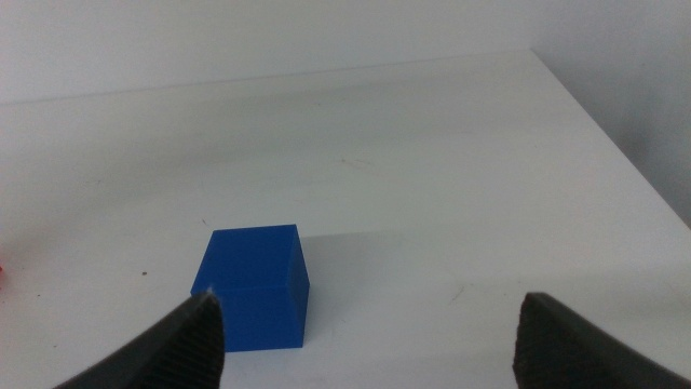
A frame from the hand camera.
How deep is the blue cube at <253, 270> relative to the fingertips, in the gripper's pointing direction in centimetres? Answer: It's 12.8 centimetres.
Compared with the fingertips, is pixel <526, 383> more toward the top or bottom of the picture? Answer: Pixel <526, 383> is nearer the bottom of the picture than the fingertips.
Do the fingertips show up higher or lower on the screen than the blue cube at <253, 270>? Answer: The fingertips are lower in the picture.
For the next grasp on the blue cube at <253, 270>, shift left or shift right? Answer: Left for the blue cube at <253, 270>.
